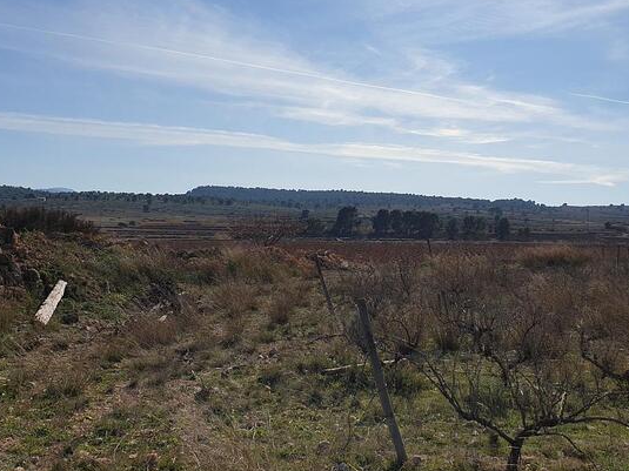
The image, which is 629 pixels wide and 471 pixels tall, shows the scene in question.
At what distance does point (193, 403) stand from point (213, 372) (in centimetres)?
152

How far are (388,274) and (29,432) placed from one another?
11167 mm

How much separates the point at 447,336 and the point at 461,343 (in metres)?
0.31

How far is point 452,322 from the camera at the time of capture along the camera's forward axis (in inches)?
380

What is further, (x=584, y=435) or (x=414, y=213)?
(x=414, y=213)

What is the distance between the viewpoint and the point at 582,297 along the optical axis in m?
13.7

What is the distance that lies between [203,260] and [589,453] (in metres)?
16.4

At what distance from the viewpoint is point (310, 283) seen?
1919 centimetres

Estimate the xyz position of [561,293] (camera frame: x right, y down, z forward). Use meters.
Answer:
(5.58, 1.31, 13.58)

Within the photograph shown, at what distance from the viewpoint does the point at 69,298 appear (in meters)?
14.1

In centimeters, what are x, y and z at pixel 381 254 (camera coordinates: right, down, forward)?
(302, 84, 2741)

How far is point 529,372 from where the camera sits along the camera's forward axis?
838cm

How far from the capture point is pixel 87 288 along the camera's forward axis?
14.9 metres

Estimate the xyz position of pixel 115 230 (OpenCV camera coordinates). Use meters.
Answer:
(-15.29, -0.42, 49.06)

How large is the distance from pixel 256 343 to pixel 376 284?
13.2 feet

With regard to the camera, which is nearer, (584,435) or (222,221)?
(584,435)

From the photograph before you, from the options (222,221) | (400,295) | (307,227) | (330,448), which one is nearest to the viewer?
(330,448)

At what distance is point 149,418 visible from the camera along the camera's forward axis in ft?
23.0

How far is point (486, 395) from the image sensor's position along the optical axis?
7.52 meters

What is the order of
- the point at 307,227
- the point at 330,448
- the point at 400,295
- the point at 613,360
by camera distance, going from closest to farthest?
the point at 330,448 < the point at 613,360 < the point at 400,295 < the point at 307,227

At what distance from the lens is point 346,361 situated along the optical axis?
9302 millimetres

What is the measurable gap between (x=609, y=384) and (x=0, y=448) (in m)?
7.29
